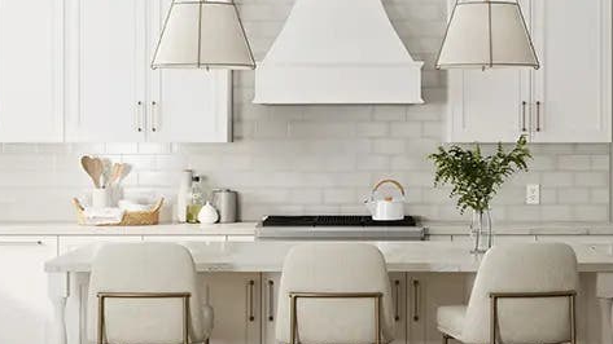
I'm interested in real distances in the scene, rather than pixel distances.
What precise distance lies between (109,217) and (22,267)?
0.57m

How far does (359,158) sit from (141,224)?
4.56 feet

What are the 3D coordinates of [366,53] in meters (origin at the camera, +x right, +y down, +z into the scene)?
(0.34, -0.68, 7.33)

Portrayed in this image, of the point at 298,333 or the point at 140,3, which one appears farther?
the point at 140,3

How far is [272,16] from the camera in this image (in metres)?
7.64

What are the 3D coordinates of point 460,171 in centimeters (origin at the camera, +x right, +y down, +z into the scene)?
(67, 0, 555)

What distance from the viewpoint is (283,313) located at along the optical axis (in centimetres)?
504

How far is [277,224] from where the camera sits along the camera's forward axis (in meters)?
7.37

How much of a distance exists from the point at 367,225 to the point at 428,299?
1.87m

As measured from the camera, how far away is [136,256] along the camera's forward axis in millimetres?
4956

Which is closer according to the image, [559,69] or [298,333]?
[298,333]

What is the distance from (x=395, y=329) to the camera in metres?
5.37

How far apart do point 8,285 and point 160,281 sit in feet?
8.18

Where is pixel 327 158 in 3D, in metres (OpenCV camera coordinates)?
(0.13, -0.08, 7.77)

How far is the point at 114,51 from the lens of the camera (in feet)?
24.4

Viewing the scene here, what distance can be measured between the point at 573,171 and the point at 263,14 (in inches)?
83.3

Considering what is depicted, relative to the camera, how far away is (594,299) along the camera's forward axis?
5.45 meters

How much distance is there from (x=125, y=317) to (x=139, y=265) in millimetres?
212

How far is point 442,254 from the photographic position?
556 centimetres

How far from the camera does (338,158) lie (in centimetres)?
777
